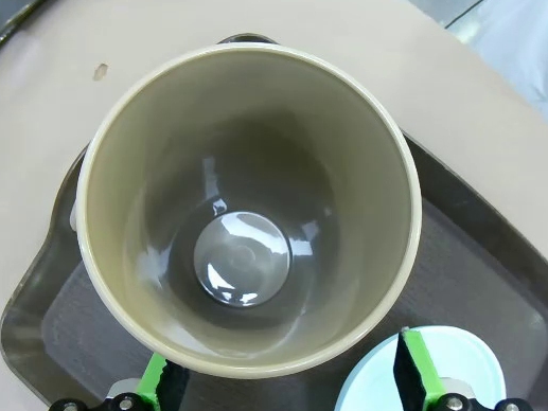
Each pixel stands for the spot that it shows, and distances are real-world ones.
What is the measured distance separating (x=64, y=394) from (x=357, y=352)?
0.20 metres

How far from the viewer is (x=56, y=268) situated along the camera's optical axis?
0.22 metres

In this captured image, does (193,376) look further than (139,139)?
Yes

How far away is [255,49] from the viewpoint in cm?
9.9

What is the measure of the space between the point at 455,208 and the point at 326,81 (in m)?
0.20

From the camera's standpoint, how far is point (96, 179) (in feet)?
0.30

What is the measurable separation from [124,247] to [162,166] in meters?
0.03

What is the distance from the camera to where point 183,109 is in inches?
4.33

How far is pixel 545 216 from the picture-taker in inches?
11.22

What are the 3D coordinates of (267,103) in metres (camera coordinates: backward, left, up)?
(-0.117, 0.002, 0.032)

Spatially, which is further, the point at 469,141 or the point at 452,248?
the point at 469,141

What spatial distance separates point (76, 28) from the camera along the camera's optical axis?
0.28 meters

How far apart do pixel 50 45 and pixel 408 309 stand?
358 millimetres

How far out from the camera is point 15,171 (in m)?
0.25

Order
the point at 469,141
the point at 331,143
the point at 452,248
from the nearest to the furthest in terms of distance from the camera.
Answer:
the point at 331,143, the point at 452,248, the point at 469,141

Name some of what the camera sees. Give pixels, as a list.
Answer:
- brown cup (249, 213)

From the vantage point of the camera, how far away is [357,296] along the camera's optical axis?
0.335ft

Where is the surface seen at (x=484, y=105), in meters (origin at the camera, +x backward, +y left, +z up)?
(-0.302, -0.187, 0.092)
